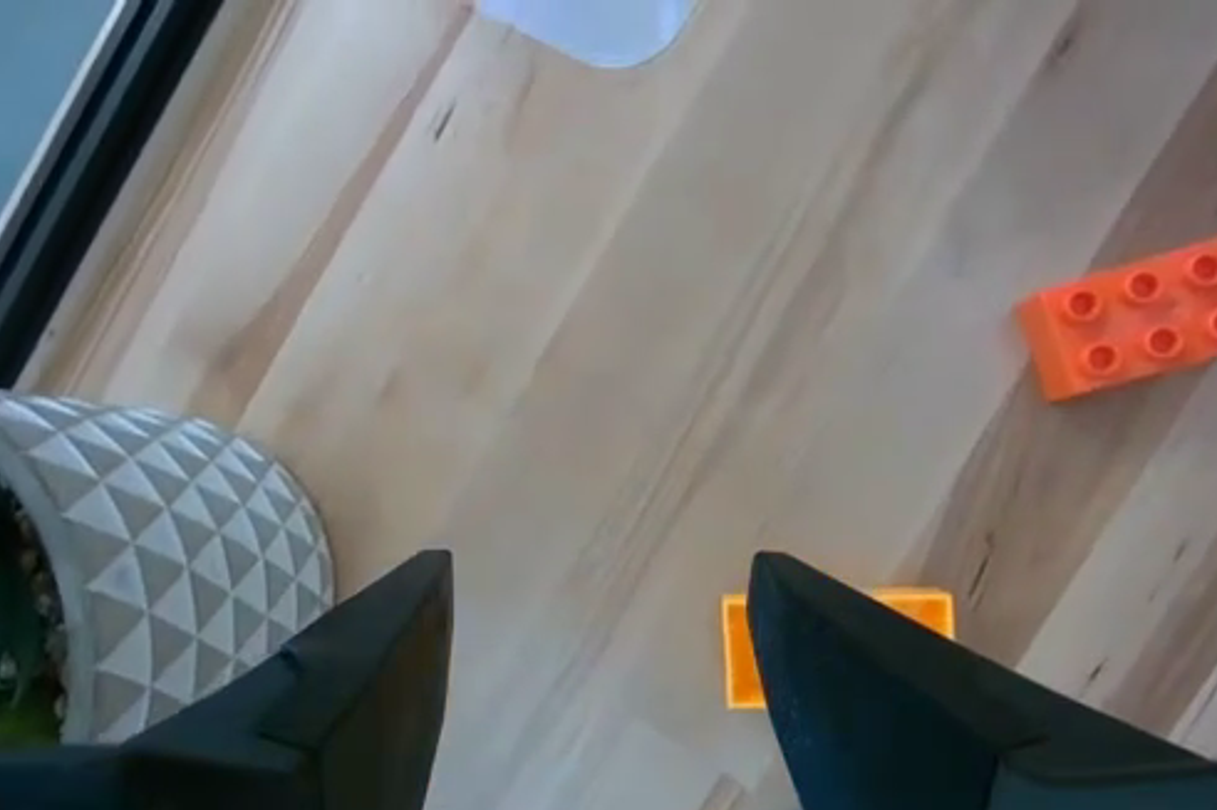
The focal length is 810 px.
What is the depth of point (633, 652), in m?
0.259
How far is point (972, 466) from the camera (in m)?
0.242
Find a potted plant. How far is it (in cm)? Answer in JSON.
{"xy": [35, 561], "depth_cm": 17.3}
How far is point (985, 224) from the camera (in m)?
0.245
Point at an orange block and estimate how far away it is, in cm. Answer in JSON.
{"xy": [1161, 313], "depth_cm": 21.9}
